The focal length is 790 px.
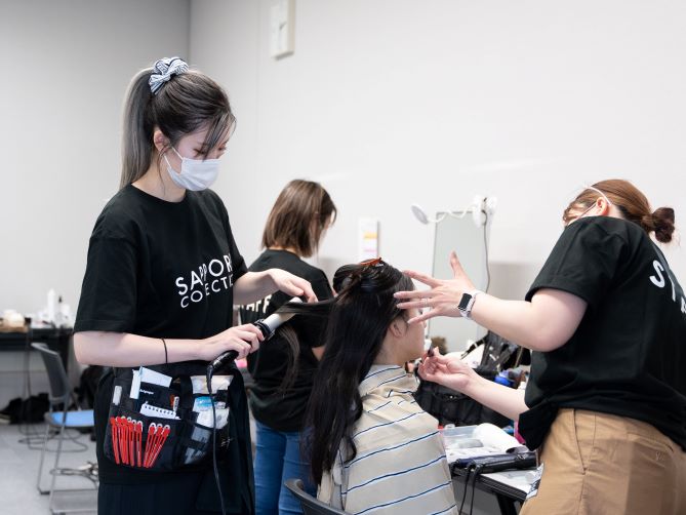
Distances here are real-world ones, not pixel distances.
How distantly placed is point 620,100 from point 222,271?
1.58 meters

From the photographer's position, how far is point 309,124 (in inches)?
175

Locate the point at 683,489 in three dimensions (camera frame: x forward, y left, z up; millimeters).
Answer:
(1505, -647, -441)

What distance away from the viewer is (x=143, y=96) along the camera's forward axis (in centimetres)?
163

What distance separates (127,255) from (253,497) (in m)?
0.59

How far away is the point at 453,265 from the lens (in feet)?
5.33

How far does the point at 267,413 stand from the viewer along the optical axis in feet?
8.28

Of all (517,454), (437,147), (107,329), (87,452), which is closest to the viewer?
(107,329)

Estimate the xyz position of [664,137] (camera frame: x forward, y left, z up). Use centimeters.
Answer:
(247, -101, 37)

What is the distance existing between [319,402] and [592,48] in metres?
1.66

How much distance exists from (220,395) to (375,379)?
1.22 feet

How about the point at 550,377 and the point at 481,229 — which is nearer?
the point at 550,377

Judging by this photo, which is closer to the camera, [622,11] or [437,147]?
[622,11]

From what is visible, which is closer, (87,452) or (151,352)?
(151,352)

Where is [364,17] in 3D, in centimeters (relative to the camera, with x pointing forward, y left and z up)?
(397, -11, 120)

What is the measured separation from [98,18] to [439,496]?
5234 millimetres

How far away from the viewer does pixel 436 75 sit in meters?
3.45

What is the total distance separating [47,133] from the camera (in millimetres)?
5801

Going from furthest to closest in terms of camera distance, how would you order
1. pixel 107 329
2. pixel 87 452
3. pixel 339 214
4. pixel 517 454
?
pixel 87 452 → pixel 339 214 → pixel 517 454 → pixel 107 329

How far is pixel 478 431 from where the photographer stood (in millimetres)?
2354

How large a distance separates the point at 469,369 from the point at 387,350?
20cm

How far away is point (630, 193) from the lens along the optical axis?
174cm

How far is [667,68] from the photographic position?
2.46 m
